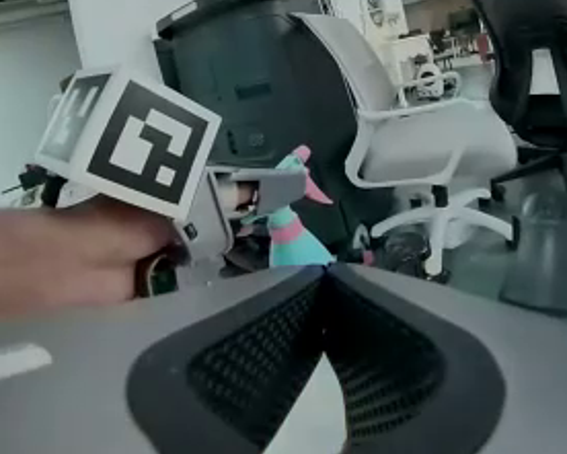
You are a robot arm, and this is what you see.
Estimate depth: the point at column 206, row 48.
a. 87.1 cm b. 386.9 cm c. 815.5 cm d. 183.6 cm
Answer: a
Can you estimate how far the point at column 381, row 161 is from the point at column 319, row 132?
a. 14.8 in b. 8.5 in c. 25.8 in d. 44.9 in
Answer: b
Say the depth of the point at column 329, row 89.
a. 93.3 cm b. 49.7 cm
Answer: a
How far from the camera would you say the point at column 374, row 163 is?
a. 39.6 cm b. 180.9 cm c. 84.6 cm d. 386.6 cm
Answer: c
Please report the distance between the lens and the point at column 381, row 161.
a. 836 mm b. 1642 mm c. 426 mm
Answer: a
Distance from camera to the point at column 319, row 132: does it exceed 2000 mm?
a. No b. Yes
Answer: a
